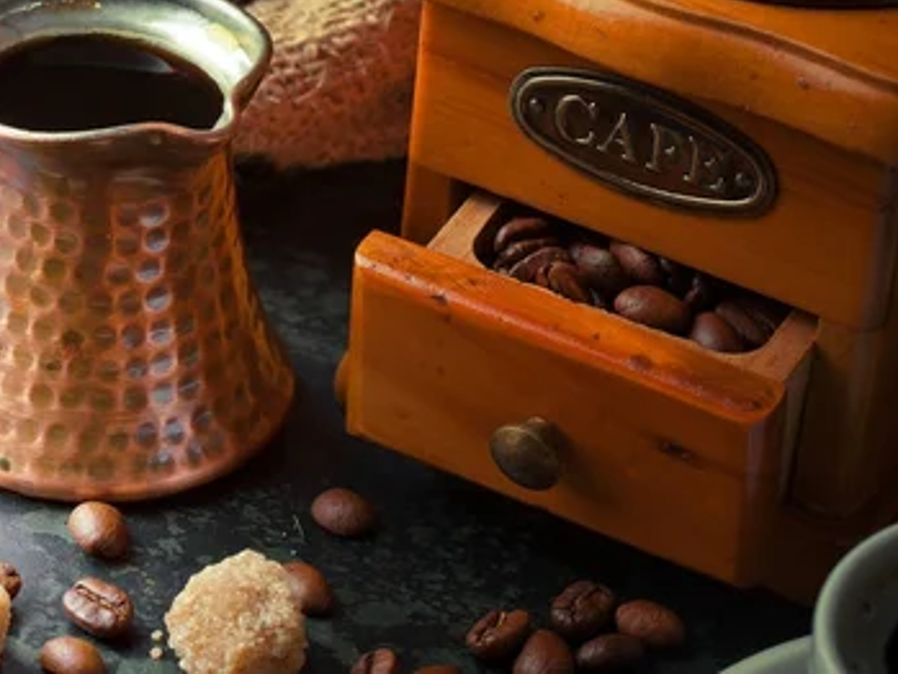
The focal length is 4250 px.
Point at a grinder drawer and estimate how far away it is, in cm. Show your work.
Pixel: (572, 400)
Opposite edges: (356, 312), (783, 487)
Span in pixels = sqrt((783 - 356)^2 + (487 - 312)^2) = 461 px
Real span ≈ 8.2 cm
Distance = focal length * real span / span in pixels = 4250 * 8.2 / 461 = 75.6 cm
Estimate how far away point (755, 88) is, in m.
0.73
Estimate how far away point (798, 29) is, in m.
0.72
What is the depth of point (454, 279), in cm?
75.8
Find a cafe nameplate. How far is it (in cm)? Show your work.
Pixel: (641, 142)
Opposite edges: (513, 88), (773, 194)
Span in pixels = sqrt((773 - 513)^2 + (194 - 88)^2) = 281 px
Real span ≈ 5.0 cm
Distance = focal length * real span / span in pixels = 4250 * 5.0 / 281 = 75.6 cm
